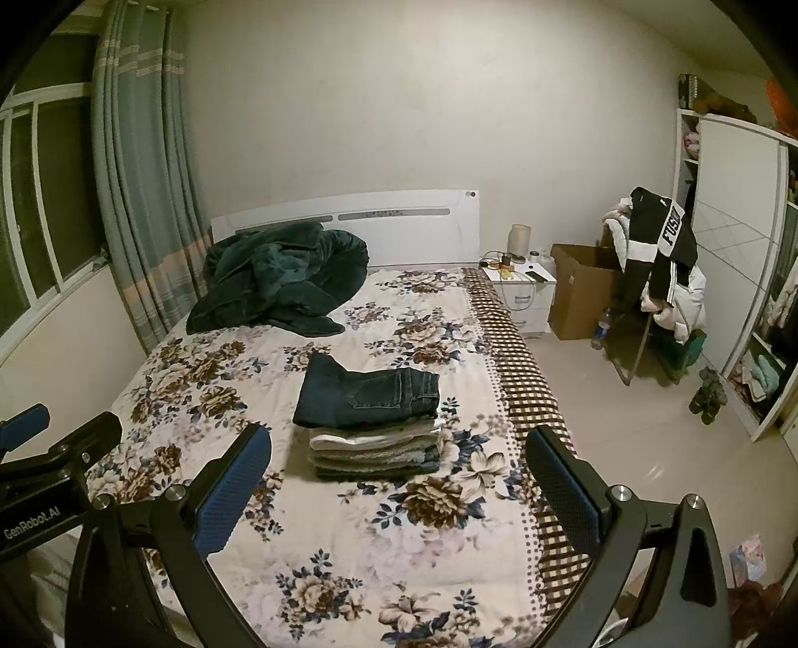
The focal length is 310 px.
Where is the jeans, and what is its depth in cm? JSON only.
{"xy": [336, 397], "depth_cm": 69.0}
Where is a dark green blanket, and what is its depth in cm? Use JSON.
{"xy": [284, 277], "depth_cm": 133.3}
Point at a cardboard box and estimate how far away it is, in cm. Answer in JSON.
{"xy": [588, 273], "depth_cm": 163.4}
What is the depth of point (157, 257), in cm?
136.2
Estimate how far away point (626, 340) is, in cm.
182.5
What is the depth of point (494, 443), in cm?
78.1
